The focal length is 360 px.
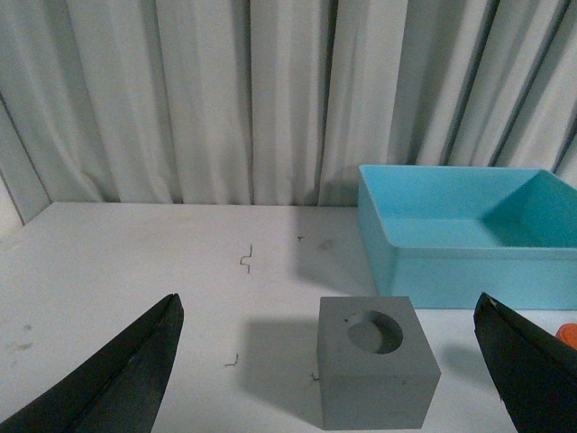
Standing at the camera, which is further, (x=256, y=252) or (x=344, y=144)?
(x=344, y=144)

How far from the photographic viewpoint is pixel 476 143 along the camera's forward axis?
1.973ft

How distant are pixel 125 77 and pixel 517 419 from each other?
595 mm

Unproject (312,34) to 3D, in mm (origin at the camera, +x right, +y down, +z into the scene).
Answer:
(35, -265, 508)

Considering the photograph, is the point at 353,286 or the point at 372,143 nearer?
the point at 353,286

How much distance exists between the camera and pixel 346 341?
1.011ft

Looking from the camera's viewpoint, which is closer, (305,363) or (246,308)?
(305,363)

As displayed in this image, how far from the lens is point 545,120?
1.909 ft

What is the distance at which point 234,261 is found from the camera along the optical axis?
0.536 metres

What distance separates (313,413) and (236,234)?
32.3 cm

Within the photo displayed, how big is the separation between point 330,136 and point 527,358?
0.537m

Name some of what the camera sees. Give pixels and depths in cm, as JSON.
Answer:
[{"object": "round-recess cube", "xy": [374, 362], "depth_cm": 29.1}]

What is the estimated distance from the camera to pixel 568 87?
0.549 metres

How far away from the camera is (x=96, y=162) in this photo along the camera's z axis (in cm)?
63.6

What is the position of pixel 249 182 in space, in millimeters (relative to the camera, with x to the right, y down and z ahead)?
(-70, -71, 655)

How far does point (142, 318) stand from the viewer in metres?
0.086

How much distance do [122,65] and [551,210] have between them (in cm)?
69.3

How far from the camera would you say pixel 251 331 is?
422 millimetres
